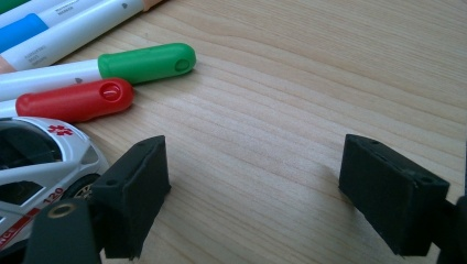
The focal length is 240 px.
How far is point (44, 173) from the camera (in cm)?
8.0
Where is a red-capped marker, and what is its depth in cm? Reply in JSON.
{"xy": [76, 102], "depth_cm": 10.8}
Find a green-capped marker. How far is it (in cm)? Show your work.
Pixel: (165, 61)
Endpoints: (99, 72), (194, 56)
Size in the image = sqrt((194 - 99)^2 + (72 - 56)^2) = 96 px
Real size: about 4.8 cm
Depth = focal length * real size / size in the image = 240 * 4.8 / 96 = 12.0 cm
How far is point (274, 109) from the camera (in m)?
0.125
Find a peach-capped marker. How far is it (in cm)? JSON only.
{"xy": [51, 45], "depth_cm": 13.1}
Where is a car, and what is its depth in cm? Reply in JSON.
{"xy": [52, 160], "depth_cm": 8.6}
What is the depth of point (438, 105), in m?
0.127
